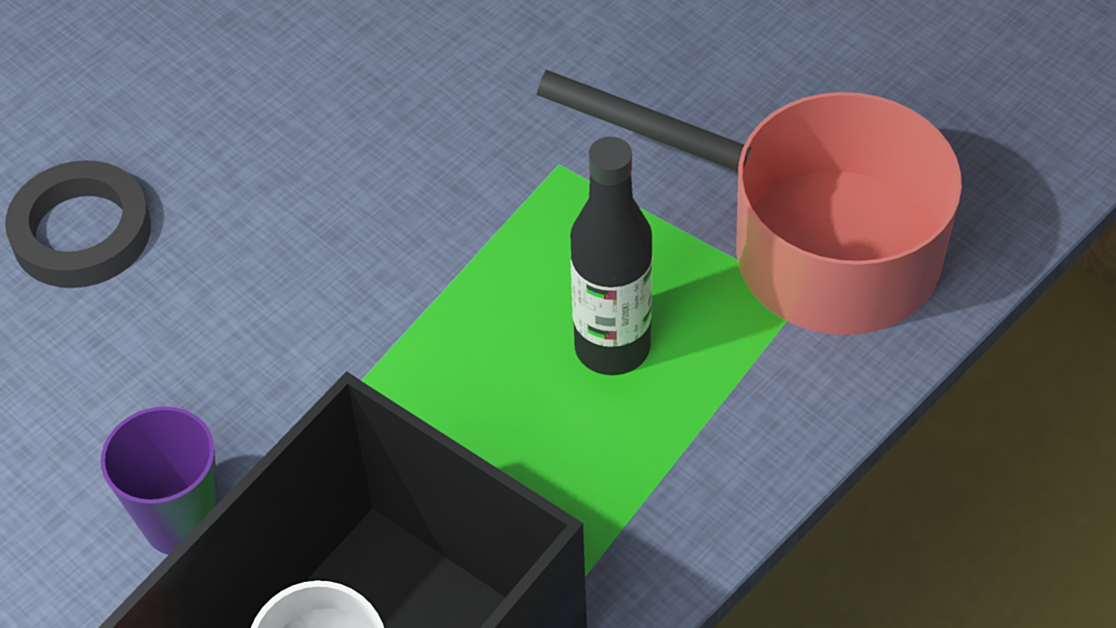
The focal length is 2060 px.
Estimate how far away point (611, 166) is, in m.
1.411
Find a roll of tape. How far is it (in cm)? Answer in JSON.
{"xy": [92, 258], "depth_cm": 163.9}
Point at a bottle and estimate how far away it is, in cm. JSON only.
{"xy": [611, 266], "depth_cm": 147.6}
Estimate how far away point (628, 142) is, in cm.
172.6
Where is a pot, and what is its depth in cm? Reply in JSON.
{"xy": [821, 201], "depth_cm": 167.8}
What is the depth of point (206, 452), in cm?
147.6
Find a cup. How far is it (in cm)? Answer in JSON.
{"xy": [160, 470], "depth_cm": 151.3}
